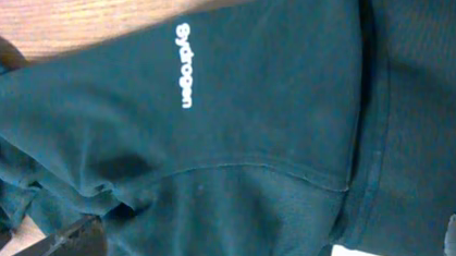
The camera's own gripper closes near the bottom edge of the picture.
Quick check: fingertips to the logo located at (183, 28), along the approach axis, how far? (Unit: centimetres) 20.1 centimeters
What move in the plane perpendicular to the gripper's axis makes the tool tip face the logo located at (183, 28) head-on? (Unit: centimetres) 7.0 centimeters to the left; 1.8 centimeters up
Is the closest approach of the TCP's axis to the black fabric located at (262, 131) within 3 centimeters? nope
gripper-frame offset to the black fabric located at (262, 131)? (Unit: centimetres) 0.8 centimeters to the left; 4.1 centimeters down; 14.5 centimeters forward
